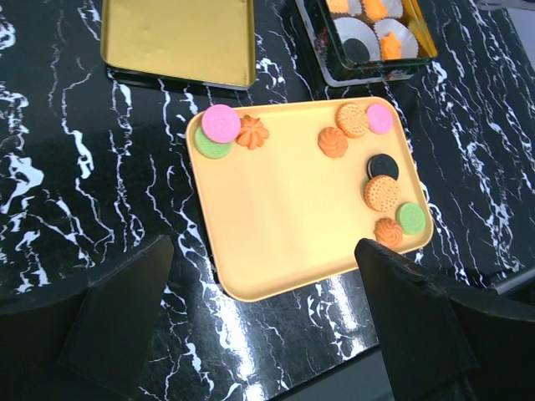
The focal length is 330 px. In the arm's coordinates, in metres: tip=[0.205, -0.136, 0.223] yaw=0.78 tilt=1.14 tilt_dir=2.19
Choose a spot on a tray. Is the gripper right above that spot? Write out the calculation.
Tray: at (287, 213)
Going straight down, the gripper lands at: (199, 268)
Offset right in the image ≈ 0.100 m
Offset up in the image ≈ 0.067 m
Image right, in the arm's axes = (cos(yaw), sin(yaw)) = (cos(0.78), sin(0.78)) = (0.711, 0.703)
Image up, in the arm's axes = (-sin(yaw), cos(yaw)) = (-0.703, 0.711)
Move = offset right * image right + offset up * image up = 0.100 * (0.711, 0.703) + 0.067 * (-0.703, 0.711) = (0.024, 0.118) m
Target = tip + move = (0.205, -0.136) + (0.024, 0.118) = (0.229, -0.018) m
Distance to move = sqrt(0.024^2 + 0.118^2) = 0.120 m
Lined up (within 0.02 m)? 0.120 >= 0.02, so no
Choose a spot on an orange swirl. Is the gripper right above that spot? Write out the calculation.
Orange swirl: at (331, 139)
Going straight down, the gripper lands at: (199, 268)
Offset right in the image ≈ 0.157 m
Offset up in the image ≈ 0.166 m
Image right, in the arm's axes = (cos(yaw), sin(yaw)) = (cos(0.78), sin(0.78)) = (0.711, 0.703)
Image up, in the arm's axes = (-sin(yaw), cos(yaw)) = (-0.703, 0.711)
Move = offset right * image right + offset up * image up = 0.157 * (0.711, 0.703) + 0.166 * (-0.703, 0.711) = (-0.005, 0.228) m
Target = tip + move = (0.205, -0.136) + (-0.005, 0.228) = (0.200, 0.092) m
Distance to move = sqrt((-0.005)^2 + 0.228^2) = 0.228 m
Lined up (within 0.02 m)? 0.228 >= 0.02, so no
